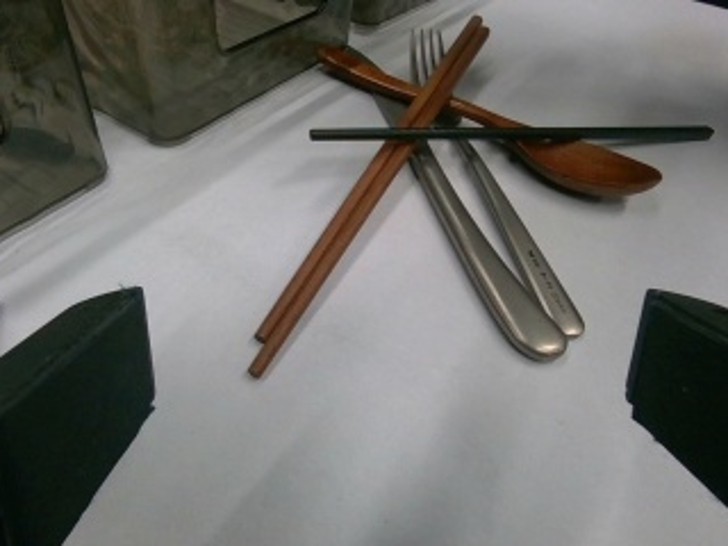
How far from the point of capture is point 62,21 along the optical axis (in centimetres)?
15.3

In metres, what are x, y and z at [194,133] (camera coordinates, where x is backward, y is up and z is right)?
(-0.226, 0.065, -0.079)

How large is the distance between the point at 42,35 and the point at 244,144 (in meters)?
0.090

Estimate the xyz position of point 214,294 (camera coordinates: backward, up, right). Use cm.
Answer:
(-16.7, -0.7, -5.1)

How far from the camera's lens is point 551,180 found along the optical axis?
0.777 feet

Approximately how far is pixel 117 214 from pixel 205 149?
0.053 metres

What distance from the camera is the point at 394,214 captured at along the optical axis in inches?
8.14

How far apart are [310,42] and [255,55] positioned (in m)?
0.045

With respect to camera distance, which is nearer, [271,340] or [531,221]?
[271,340]

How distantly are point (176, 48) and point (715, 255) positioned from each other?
0.794ft

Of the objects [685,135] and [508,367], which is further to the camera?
[685,135]

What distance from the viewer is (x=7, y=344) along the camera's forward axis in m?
0.144

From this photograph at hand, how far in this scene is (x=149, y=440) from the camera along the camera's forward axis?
132 millimetres

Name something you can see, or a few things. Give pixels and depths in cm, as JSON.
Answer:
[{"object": "metal fork", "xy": [522, 230], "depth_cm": 20.3}, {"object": "wooden spoon", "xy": [558, 164], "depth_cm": 22.6}]

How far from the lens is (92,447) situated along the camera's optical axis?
66mm

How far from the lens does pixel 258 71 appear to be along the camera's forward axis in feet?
0.789

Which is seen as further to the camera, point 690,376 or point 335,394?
point 335,394

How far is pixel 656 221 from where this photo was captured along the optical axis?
0.747 ft
